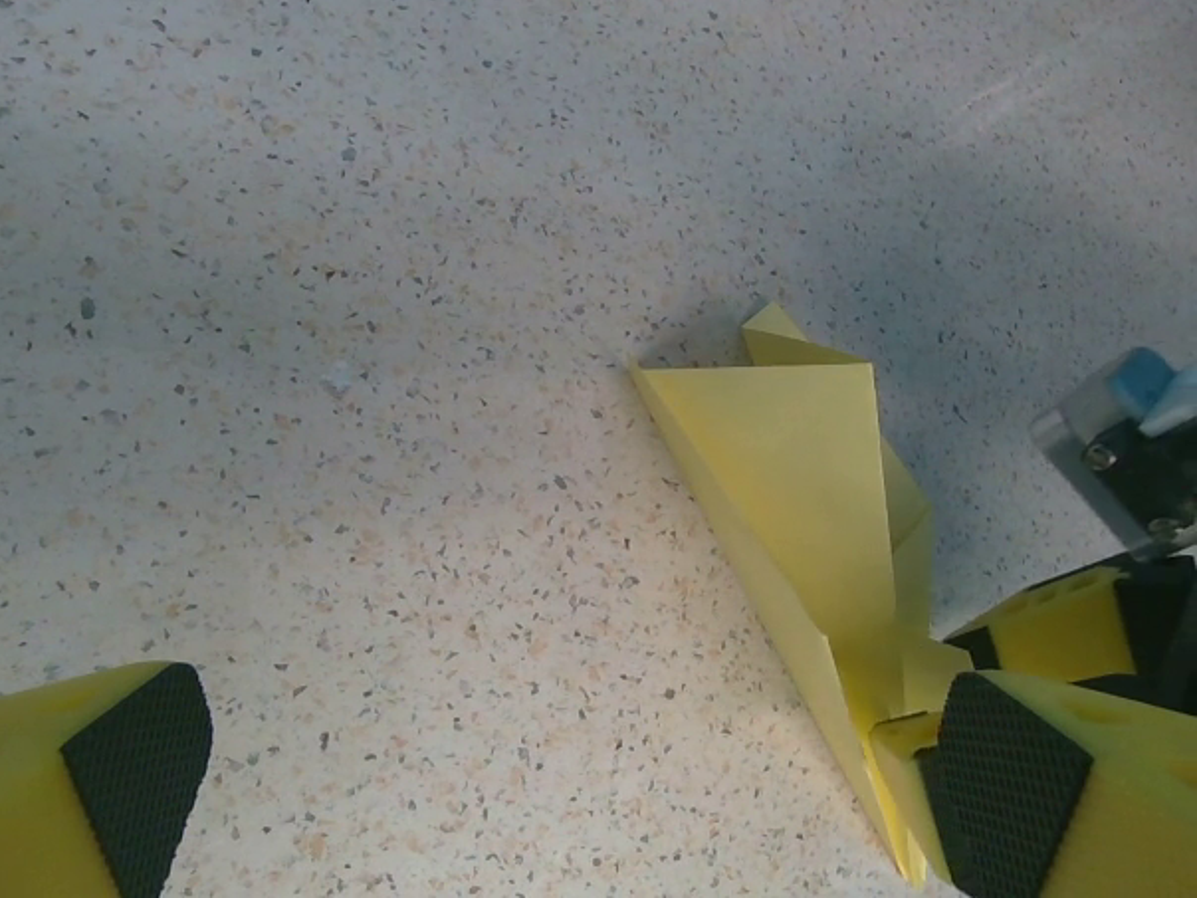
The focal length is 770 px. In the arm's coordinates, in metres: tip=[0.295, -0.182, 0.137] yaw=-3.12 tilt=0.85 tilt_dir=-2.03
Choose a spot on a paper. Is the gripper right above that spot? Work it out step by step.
Paper: at (821, 520)
Spot straight below the gripper: (355, 659)
Gap right in the image ≈ 0.128 m
Gap up in the image ≈ 0.039 m
Image right, in the arm's axes = (cos(yaw), sin(yaw)) = (cos(-3.12), sin(-3.12)) = (-1.000, -0.022)
Image up, in the arm's axes = (-sin(yaw), cos(yaw)) = (0.022, -1.000)
Move = gap right · image right + gap up · image up = 0.128 · (-1.000, -0.022) + 0.039 · (0.022, -1.000) = (-0.127, -0.042) m
Goal = tip + move = (0.295, -0.182) + (-0.127, -0.042) = (0.168, -0.224) m
Distance to move = √((-0.127)² + (-0.042)²) = 0.134 m
Lined up (within 0.02 m)? 0.134 ≥ 0.02, so no
